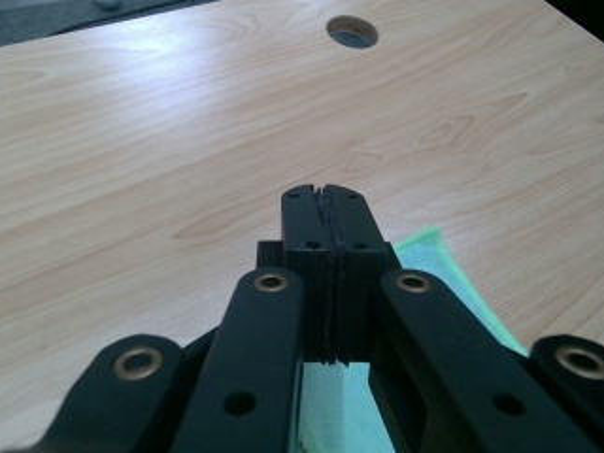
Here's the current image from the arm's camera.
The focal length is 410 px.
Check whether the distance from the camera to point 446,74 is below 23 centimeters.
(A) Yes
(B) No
(B)

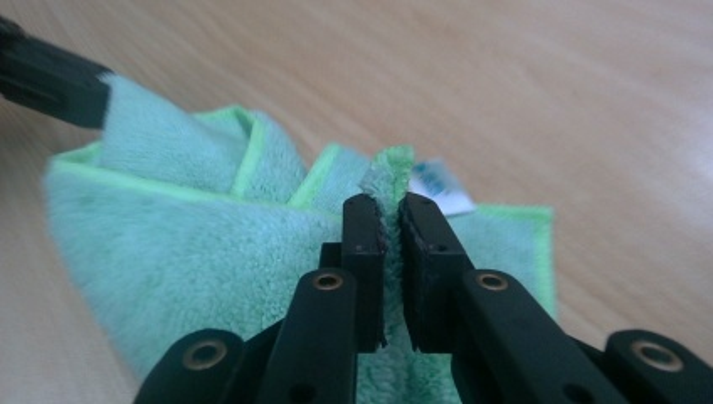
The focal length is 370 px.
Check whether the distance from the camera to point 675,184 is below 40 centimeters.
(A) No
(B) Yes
(B)

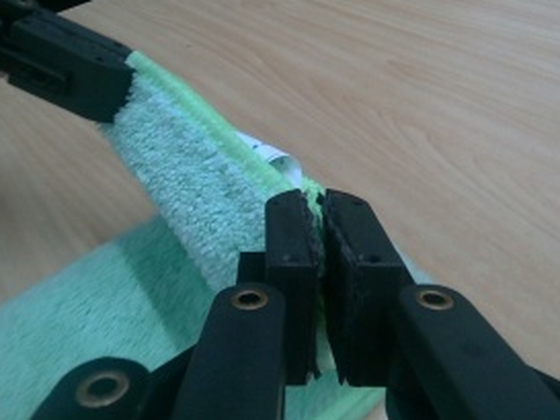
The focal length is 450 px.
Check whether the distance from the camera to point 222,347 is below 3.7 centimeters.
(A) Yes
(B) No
(B)

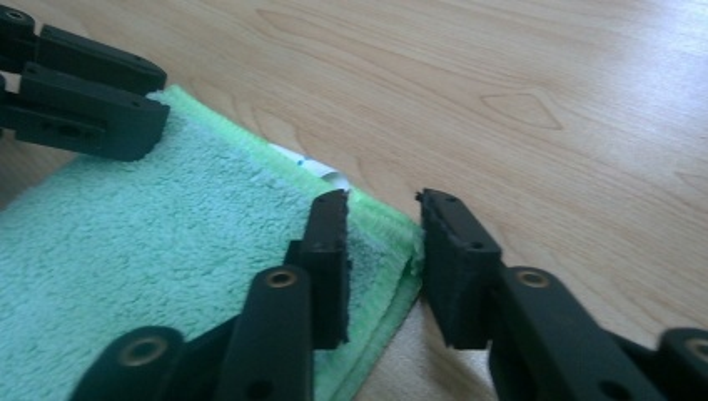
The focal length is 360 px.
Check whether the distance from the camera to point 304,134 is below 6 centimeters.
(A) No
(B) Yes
(A)

